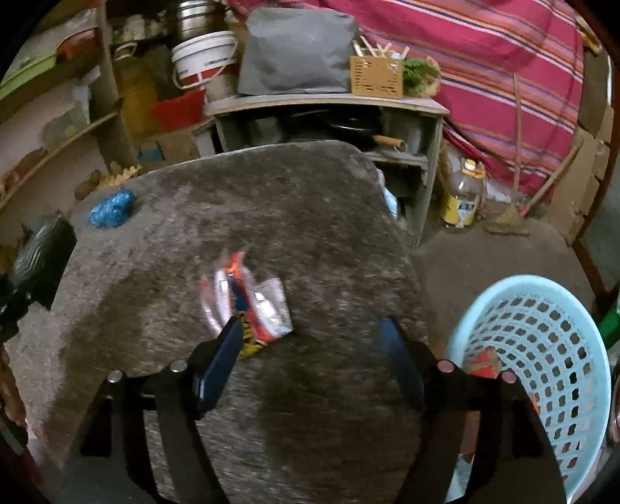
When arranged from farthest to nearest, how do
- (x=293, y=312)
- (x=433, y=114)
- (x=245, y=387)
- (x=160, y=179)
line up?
(x=433, y=114), (x=160, y=179), (x=293, y=312), (x=245, y=387)

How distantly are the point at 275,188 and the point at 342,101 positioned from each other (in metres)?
0.46

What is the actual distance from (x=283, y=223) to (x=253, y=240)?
0.122 ft

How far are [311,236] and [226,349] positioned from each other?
0.520 feet

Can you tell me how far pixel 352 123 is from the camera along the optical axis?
67.0cm

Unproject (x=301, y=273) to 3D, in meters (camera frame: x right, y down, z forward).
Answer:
(-0.008, 0.016, 0.203)

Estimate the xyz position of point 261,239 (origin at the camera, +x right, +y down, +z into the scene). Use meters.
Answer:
(-0.050, -0.016, 0.238)

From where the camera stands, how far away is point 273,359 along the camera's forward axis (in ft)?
0.50

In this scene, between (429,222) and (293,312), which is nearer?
(293,312)

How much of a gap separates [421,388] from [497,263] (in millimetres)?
1052

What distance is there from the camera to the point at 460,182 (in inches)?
32.09

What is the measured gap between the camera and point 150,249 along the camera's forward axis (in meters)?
0.25

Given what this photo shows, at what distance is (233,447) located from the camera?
10.8 cm

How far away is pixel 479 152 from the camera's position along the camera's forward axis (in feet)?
2.86

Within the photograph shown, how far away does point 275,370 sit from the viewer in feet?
0.48

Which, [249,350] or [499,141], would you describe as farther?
[499,141]

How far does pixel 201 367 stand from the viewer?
0.07 metres

